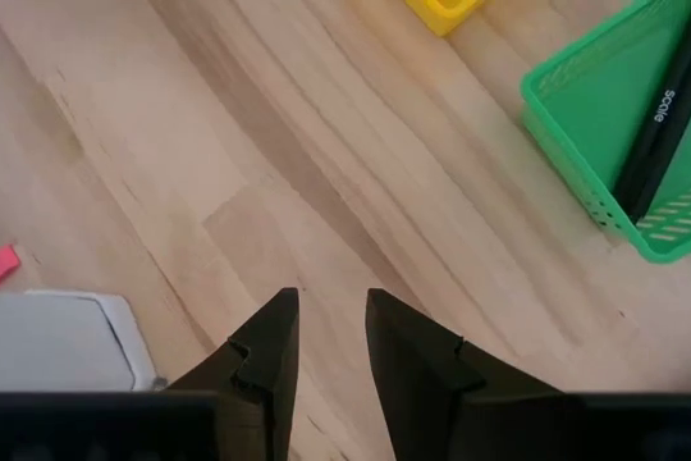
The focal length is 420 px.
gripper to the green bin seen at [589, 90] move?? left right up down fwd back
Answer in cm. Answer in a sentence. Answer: Move the gripper 16.8 cm to the right, 4.9 cm up and 17.0 cm forward.
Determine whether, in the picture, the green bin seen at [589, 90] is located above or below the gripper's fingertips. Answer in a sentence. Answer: In the picture, the green bin seen at [589, 90] is above the gripper's fingertips.
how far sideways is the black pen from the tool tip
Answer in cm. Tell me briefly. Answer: Something like 20.4 cm to the right.
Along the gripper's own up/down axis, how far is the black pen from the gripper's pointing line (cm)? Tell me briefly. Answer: 4.1 cm up relative to the gripper axis.
